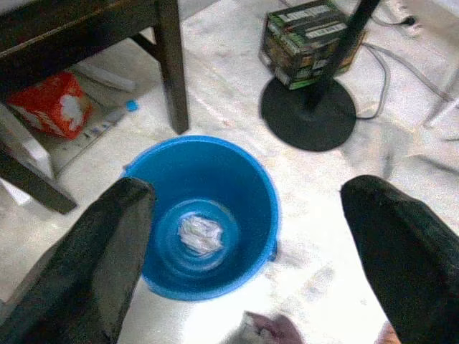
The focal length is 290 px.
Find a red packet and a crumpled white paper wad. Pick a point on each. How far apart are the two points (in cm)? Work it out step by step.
Red packet: pixel (49, 103), depth ≈ 65.4 cm
Crumpled white paper wad: pixel (201, 234), depth ≈ 68.1 cm
Difference across the image ≈ 45.0 cm
Depth difference = 68.1 − 65.4 = 2.7 cm
Distance = √(difference across the image² + depth difference²) = √(45.0² + 2.7²) = 45.1 cm
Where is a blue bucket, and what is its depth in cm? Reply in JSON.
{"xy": [204, 215], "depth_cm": 72.1}
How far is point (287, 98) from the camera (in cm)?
86.4
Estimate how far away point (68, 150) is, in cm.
75.8
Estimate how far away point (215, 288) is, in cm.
43.1
